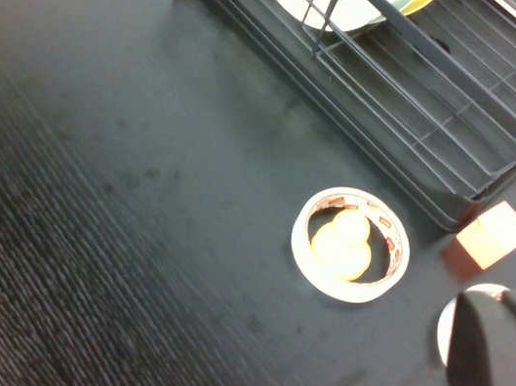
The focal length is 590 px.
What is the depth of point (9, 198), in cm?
43.7
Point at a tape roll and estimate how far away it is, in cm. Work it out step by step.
Location: (337, 197)
Opposite edges: (307, 202), (391, 287)
Span in pixels = sqrt((391 - 307)^2 + (287 - 202)^2) = 120 px
Real span ≈ 9.0 cm
Depth = focal length * real span / span in pixels = 590 * 9.0 / 120 = 44.2 cm
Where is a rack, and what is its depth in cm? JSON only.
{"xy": [450, 94], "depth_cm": 60.3}
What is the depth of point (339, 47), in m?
0.587
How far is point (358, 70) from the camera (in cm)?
58.0
